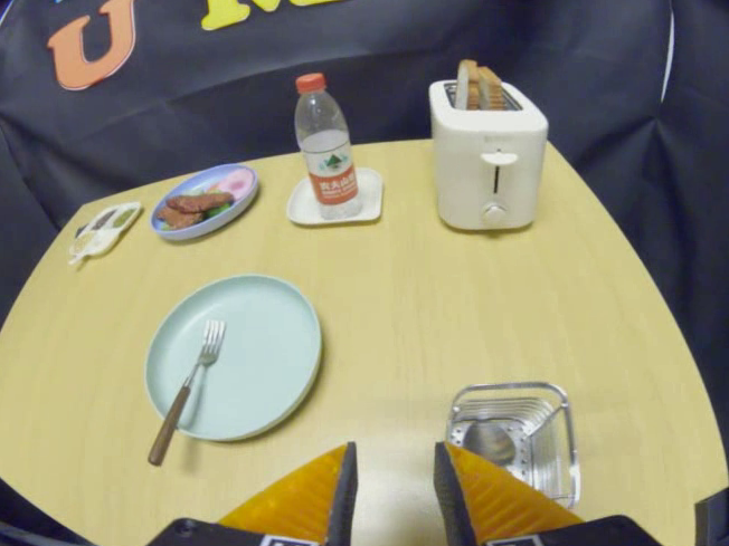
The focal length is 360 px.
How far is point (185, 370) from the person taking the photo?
1.162 feet

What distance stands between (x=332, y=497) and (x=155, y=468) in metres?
0.312

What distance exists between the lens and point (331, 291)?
0.413 metres

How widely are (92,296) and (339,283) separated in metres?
0.446

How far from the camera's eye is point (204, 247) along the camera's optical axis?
1.708 ft

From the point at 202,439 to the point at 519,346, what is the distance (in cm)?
33.2

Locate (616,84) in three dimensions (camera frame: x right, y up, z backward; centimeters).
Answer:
(56.6, 52.8, -56.6)

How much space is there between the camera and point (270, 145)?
0.777 m

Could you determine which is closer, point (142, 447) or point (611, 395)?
point (611, 395)

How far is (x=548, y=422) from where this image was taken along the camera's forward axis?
0.244 meters

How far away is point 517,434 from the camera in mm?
250

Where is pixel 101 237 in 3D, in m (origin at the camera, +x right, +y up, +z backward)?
(-0.534, 0.092, -0.577)

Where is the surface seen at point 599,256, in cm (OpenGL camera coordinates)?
(29.7, 2.9, -38.8)

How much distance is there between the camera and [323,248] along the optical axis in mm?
471

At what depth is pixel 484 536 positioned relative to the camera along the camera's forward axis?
6.5 centimetres

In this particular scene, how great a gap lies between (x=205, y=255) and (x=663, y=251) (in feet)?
3.297

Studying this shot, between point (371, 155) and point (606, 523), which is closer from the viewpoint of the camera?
point (606, 523)

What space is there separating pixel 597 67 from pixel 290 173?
735 mm

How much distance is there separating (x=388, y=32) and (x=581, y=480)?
0.858 meters

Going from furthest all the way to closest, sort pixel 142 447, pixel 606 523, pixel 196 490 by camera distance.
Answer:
pixel 142 447, pixel 196 490, pixel 606 523

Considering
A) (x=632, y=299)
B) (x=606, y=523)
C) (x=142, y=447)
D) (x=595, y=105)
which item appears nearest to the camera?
(x=606, y=523)

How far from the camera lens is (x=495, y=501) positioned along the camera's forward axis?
83 millimetres

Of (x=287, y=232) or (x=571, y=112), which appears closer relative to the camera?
(x=287, y=232)
